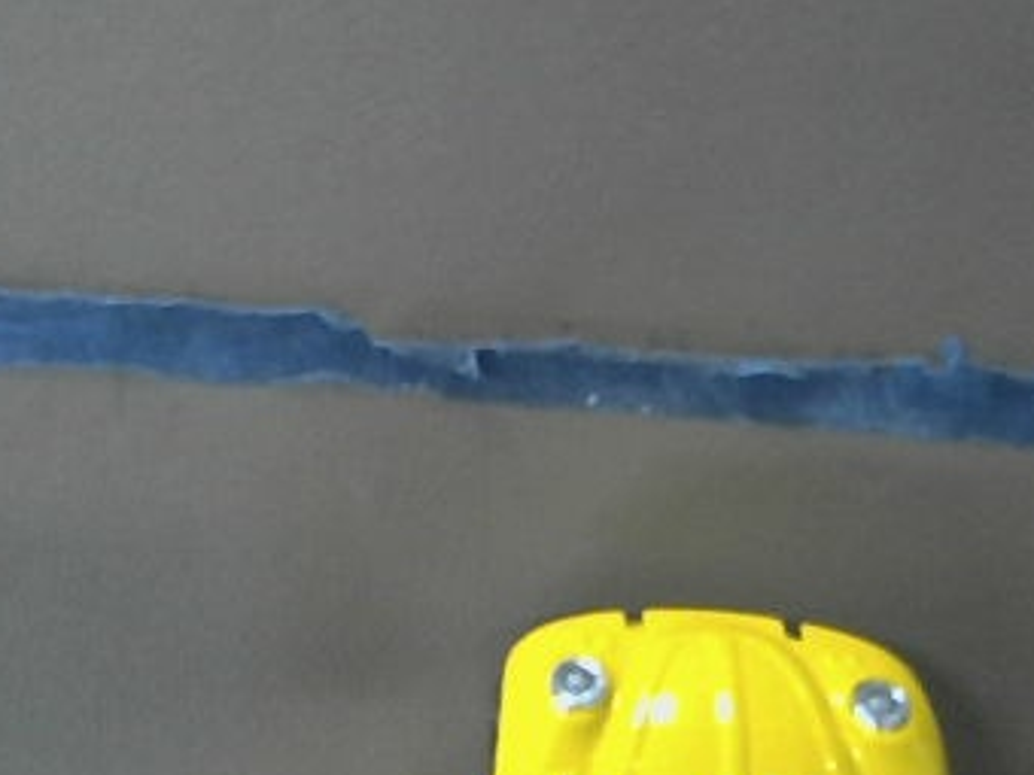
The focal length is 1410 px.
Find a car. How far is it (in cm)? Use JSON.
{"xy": [713, 764], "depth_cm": 14.2}
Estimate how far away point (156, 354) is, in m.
0.163
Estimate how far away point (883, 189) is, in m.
0.161
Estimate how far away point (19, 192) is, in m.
0.162
